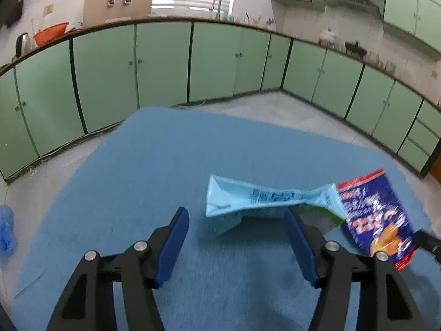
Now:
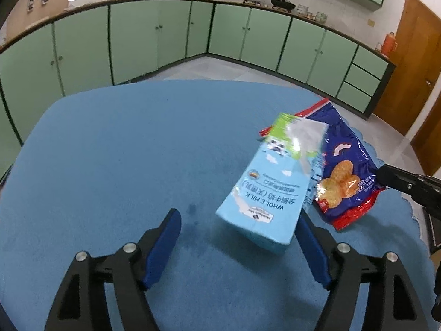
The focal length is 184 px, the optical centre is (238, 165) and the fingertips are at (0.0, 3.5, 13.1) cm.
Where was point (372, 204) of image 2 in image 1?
[407, 261]
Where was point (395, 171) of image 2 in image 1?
[426, 236]
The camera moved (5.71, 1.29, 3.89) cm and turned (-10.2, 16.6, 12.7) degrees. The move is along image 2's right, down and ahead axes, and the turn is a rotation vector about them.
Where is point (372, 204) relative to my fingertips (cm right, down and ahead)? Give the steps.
In image 1: (407, 261)
Lens distortion: too large to triangulate
Depth by eye ≈ 13.9 cm
Right of the camera ≈ 12.8 cm
Down from the camera ≈ 3.7 cm
Offset = (right, down, depth) - fingertips = (12.8, 3.7, 13.9) - (0.0, 3.5, 13.1) = (12.8, 0.2, 0.8) cm
If I closed now, would that point be between the fingertips? no
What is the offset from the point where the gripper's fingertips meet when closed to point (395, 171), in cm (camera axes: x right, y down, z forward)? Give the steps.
In image 1: (426, 236)
Lens distortion: too large to triangulate
Depth by eye ≈ 12.6 cm
Right of the camera ≈ 14.8 cm
Down from the camera ≈ 0.6 cm
Offset = (right, down, depth) - fingertips = (14.8, 0.6, 12.6) - (0.0, 3.5, 13.1) = (14.8, -2.9, -0.5) cm
If I closed now, would that point be between the fingertips? no
